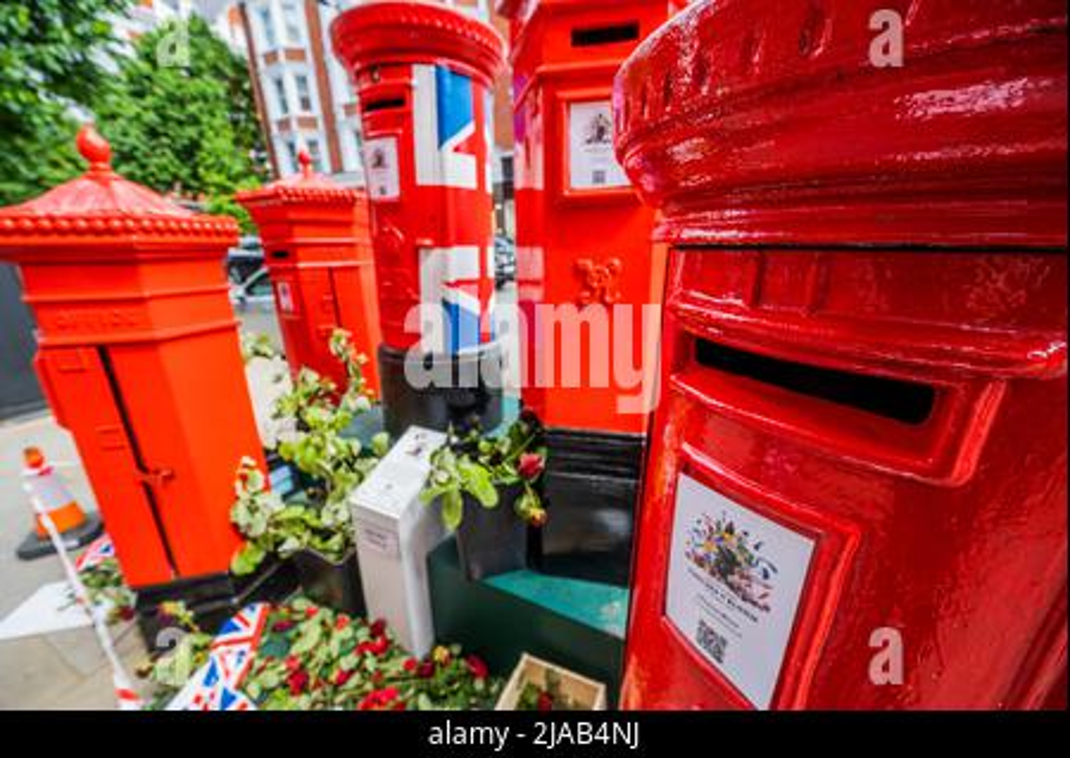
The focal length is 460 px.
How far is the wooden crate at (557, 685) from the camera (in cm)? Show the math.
Edge pixels: (499, 694), (606, 694)
Actual size ≈ 35.1 cm
Apparent size = 606 - 499 = 107 px
Distance from the camera = focal length × actual size / apparent size = 460 × 35.1 / 107 = 150.9 cm
